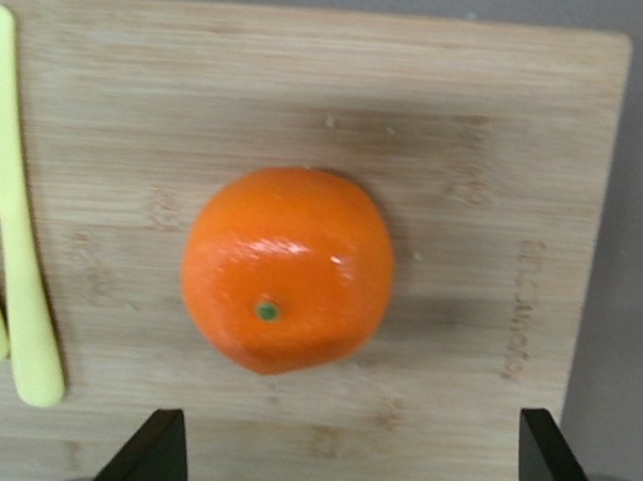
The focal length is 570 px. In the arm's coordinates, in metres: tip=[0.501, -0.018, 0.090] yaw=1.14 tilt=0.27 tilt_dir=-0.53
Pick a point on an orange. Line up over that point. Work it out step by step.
Orange: pixel (289, 268)
Going straight down, the gripper lands at: (362, 349)
Gap right in the picture ≈ -0.022 m
Gap up in the picture ≈ 0.035 m
Picture right, in the arm's axes = (cos(yaw), sin(yaw)) = (cos(1.14), sin(1.14)) = (0.418, 0.909)
Picture up, in the arm's axes = (-sin(yaw), cos(yaw)) = (-0.909, 0.418)
Move = gap right * picture right + gap up * picture up = -0.022 * (0.418, 0.909) + 0.035 * (-0.909, 0.418) = (-0.041, -0.005) m
Target = tip + move = (0.501, -0.018) + (-0.041, -0.005) = (0.460, -0.023) m
Distance to move = sqrt((-0.041)^2 + (-0.005)^2) = 0.041 m
Lined up before the move (within 0.02 m)? 0.041 >= 0.02, so no
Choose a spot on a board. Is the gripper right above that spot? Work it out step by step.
Board: pixel (502, 142)
Going straight down, the gripper lands at: (362, 349)
Gap right in the picture ≈ 0.053 m
Gap up in the picture ≈ 0.062 m
Picture right, in the arm's axes = (cos(yaw), sin(yaw)) = (cos(1.14), sin(1.14)) = (0.418, 0.909)
Picture up, in the arm's axes = (-sin(yaw), cos(yaw)) = (-0.909, 0.418)
Move = gap right * picture right + gap up * picture up = 0.053 * (0.418, 0.909) + 0.062 * (-0.909, 0.418) = (-0.034, 0.074) m
Target = tip + move = (0.501, -0.018) + (-0.034, 0.074) = (0.467, 0.056) m
Distance to move = sqrt((-0.034)^2 + 0.074^2) = 0.081 m
Lined up (within 0.02 m)? 0.081 >= 0.02, so no
